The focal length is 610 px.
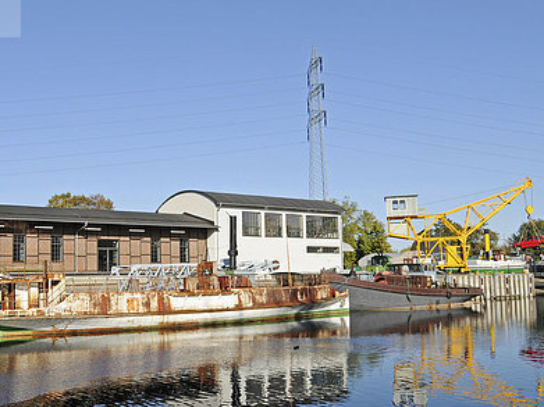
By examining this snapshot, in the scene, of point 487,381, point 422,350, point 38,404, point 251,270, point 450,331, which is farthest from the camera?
point 251,270

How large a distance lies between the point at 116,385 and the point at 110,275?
2615 centimetres

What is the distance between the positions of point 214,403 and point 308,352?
12.1 metres

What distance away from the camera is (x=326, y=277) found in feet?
178

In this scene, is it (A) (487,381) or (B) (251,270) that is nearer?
(A) (487,381)

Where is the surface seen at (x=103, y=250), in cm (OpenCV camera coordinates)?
(-1484, 418, 5264)

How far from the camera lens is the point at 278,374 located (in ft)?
83.8

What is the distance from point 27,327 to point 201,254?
24254mm

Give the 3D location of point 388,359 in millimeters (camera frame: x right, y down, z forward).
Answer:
(5609, 7526, 29703)

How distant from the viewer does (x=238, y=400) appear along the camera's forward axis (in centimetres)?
2099

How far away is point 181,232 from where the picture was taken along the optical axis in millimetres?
57989

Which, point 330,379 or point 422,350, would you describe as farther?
point 422,350

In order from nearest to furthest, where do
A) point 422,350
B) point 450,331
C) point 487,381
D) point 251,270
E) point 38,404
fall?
point 38,404, point 487,381, point 422,350, point 450,331, point 251,270

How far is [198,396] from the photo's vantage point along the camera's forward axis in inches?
845

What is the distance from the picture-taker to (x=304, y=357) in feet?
98.7

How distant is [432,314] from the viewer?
5706 cm

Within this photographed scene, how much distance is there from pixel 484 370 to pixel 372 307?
32661mm

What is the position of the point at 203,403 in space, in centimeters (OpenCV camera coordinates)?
(-232, 682, 2049)

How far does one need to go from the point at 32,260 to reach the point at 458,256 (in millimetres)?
52171

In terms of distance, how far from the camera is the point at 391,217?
236 ft

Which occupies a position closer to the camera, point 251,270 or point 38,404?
point 38,404

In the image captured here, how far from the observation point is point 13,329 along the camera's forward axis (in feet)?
118

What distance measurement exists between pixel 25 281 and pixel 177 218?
69.1 ft
